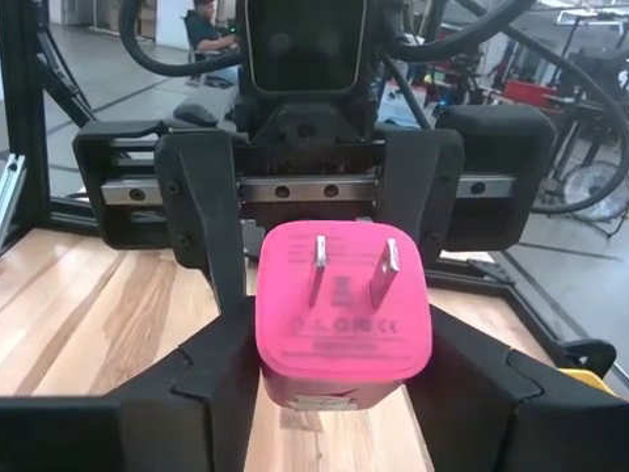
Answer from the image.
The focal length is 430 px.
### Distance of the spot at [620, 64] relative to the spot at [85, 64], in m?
5.95 metres

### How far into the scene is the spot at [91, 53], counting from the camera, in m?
5.47 metres

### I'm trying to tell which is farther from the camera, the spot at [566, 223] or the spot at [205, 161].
the spot at [566, 223]

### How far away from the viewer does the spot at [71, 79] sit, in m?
0.55 metres

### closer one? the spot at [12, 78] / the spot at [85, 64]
the spot at [12, 78]

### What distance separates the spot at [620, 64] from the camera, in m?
4.50 metres

